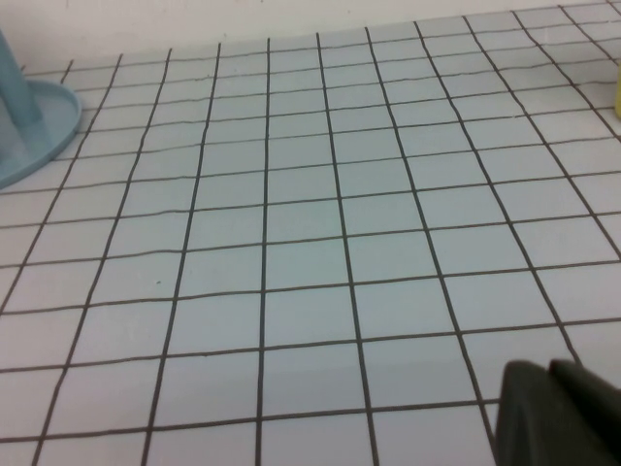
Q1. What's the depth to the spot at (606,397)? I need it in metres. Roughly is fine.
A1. It's roughly 0.10m from the lens.

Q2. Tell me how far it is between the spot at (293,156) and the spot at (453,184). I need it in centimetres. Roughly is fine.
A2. 11cm

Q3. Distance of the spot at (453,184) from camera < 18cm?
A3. No.

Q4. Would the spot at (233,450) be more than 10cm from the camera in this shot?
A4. Yes.

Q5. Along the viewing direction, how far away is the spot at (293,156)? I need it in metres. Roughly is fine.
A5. I'd say 0.40m.

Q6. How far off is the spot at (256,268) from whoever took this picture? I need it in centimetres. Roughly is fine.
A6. 32cm from the camera.

